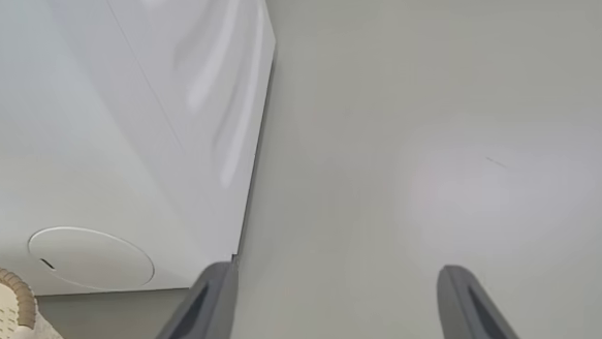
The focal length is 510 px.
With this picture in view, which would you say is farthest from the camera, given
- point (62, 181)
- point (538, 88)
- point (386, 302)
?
point (538, 88)

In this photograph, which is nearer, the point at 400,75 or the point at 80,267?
the point at 80,267

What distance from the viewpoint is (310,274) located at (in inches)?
18.79

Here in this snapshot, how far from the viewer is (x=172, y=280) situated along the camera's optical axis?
466 mm

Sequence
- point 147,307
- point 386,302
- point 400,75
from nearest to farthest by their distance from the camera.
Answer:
point 386,302, point 147,307, point 400,75

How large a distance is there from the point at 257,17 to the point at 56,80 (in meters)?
0.38

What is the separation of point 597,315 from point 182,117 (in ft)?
1.20

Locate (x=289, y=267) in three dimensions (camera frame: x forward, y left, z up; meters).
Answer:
(0.488, 0.011, -0.094)

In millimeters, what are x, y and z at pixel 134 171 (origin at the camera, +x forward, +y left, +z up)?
(350, 113, -1)

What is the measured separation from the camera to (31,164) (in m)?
0.35

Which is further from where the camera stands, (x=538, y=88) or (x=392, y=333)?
(x=538, y=88)

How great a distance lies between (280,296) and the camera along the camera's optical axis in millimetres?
469

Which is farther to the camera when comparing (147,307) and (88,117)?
(147,307)

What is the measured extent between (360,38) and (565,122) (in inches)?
11.71

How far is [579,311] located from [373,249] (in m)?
0.18

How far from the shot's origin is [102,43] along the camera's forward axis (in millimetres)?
304

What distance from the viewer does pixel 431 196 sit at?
1.657 feet

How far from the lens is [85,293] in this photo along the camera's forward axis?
1.629 feet

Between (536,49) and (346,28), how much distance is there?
258mm

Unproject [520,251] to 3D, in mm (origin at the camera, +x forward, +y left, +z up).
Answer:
(444, -196, -73)

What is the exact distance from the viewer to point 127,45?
1.078ft

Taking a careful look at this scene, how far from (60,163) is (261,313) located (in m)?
0.22

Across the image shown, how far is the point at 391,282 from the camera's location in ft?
1.48
